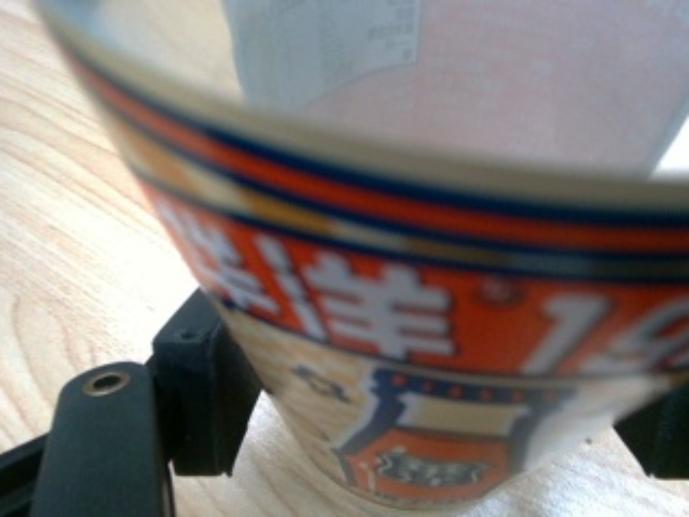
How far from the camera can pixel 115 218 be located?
0.526 ft

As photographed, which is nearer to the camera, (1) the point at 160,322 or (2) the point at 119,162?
(1) the point at 160,322

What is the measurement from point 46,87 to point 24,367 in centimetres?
13.1

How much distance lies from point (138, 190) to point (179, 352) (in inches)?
4.48

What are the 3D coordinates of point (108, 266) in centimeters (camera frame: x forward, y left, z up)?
(14.9, 7.2, -0.2)

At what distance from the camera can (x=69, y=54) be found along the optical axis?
19.0 centimetres

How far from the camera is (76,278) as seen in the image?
0.483ft

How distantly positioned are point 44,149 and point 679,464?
8.34 inches

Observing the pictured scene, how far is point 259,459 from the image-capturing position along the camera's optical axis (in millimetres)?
114

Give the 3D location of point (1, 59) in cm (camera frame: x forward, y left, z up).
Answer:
(21.8, 15.3, 8.9)

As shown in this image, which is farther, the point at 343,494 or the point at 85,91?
the point at 85,91

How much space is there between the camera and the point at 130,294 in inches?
5.62

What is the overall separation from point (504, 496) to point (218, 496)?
0.066 meters

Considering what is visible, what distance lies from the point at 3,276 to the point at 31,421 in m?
0.051

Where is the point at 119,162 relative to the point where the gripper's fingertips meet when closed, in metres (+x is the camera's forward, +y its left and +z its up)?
(0.064, 0.098, 0.041)

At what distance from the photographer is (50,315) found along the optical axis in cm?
14.0

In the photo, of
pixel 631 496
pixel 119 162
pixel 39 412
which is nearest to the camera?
pixel 631 496

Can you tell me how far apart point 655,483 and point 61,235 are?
182 mm

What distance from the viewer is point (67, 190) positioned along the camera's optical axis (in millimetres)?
169

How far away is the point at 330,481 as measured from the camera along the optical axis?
10.9 cm

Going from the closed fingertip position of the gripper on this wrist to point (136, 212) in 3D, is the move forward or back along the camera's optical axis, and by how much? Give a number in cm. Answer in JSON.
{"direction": "forward", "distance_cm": 5.0}

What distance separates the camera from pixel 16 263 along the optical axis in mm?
152

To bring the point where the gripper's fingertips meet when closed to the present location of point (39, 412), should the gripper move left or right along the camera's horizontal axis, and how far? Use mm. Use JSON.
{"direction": "left", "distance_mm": 94}

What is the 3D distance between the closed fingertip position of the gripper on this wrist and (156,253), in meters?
0.085

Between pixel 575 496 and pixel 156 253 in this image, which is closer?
pixel 575 496

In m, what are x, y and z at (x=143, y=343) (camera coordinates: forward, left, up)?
(0.133, 0.055, -0.024)

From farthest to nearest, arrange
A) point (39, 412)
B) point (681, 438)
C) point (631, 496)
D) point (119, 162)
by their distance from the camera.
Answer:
1. point (119, 162)
2. point (39, 412)
3. point (631, 496)
4. point (681, 438)
